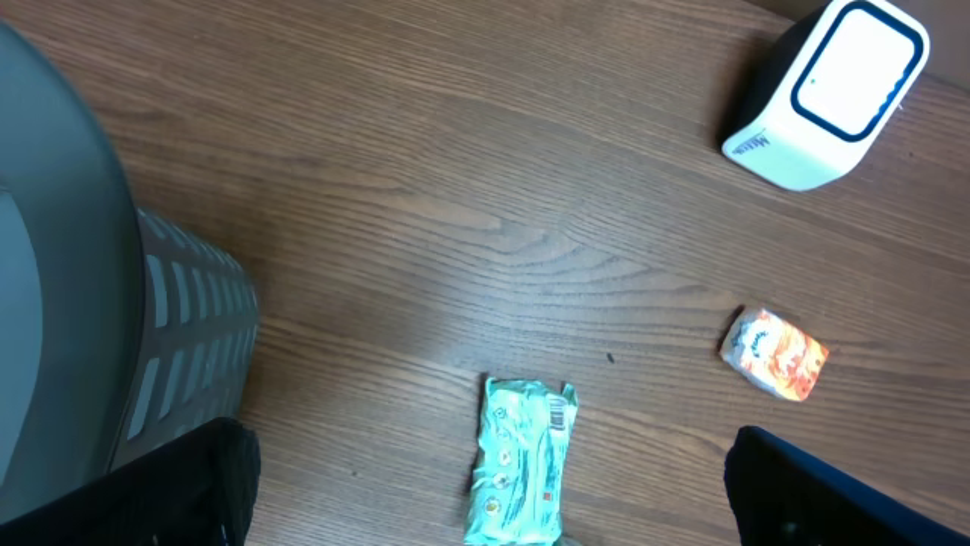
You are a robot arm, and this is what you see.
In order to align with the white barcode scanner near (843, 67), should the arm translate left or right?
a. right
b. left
a. right
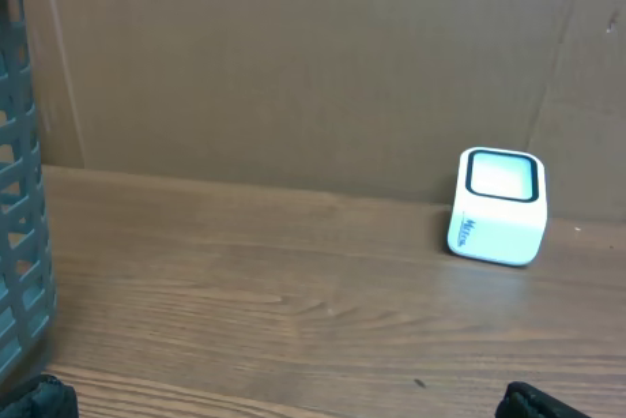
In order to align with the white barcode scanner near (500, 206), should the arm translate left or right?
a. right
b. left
a. right
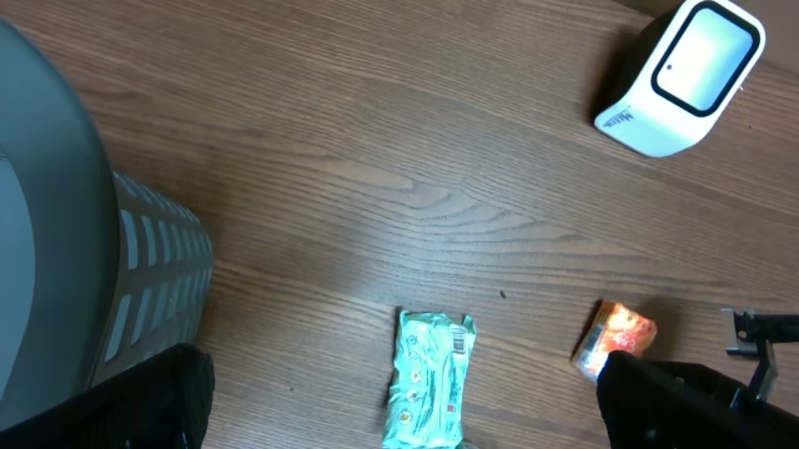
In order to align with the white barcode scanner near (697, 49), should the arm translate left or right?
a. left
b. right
b. right
